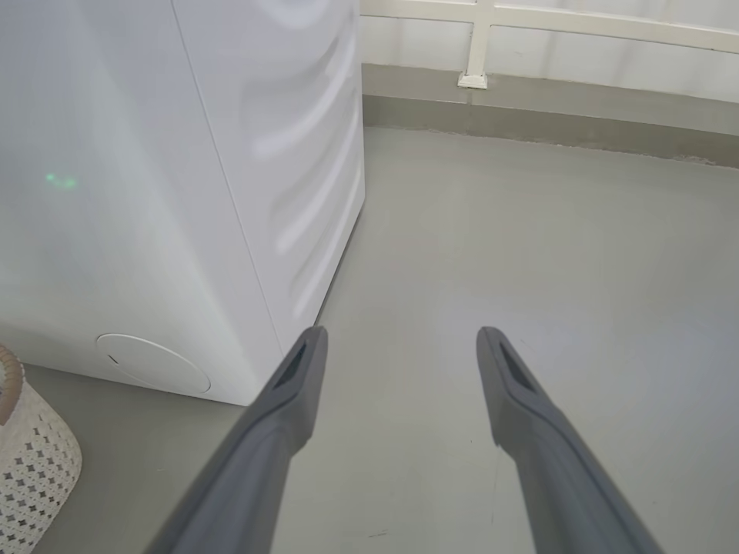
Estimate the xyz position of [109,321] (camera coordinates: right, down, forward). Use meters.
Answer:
(-0.209, 0.036, 0.310)

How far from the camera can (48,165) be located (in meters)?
0.201

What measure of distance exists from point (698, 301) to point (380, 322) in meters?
0.440

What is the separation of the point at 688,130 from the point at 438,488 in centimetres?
86.9

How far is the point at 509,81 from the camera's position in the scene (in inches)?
34.48

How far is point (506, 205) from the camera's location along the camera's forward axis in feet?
2.156

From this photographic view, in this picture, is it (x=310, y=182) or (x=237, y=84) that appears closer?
(x=237, y=84)

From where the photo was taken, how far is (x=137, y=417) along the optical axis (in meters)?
0.405

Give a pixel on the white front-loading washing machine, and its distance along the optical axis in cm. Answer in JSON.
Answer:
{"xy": [127, 193], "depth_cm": 20.4}

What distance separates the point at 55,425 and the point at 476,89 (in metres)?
0.917

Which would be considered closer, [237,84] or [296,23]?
[237,84]

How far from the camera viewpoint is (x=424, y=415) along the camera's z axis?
15.51 inches

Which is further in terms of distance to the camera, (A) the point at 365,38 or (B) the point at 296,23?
(A) the point at 365,38

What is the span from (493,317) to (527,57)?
2.359ft

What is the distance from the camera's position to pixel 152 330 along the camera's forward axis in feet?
1.008

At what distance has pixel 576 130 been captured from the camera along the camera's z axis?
778 mm

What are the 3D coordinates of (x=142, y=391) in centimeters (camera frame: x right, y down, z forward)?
(-25.0, 12.7, 42.5)

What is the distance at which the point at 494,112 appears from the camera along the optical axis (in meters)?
0.794
